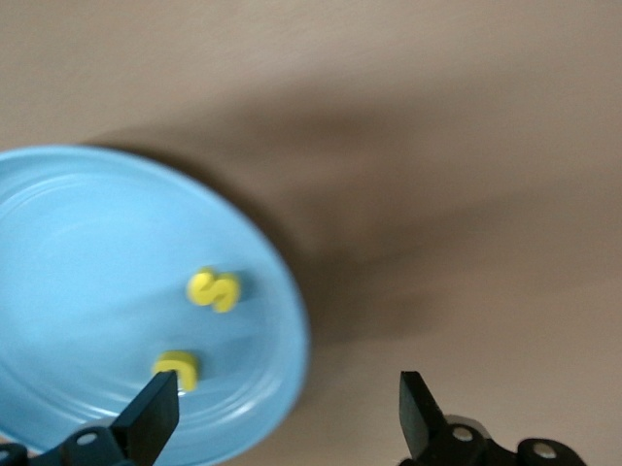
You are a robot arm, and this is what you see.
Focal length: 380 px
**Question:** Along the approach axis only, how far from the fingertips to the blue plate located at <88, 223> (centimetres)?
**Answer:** 2.6 cm.

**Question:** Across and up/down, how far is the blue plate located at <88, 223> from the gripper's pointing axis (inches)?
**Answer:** 4.0 in left and 2.6 in up.

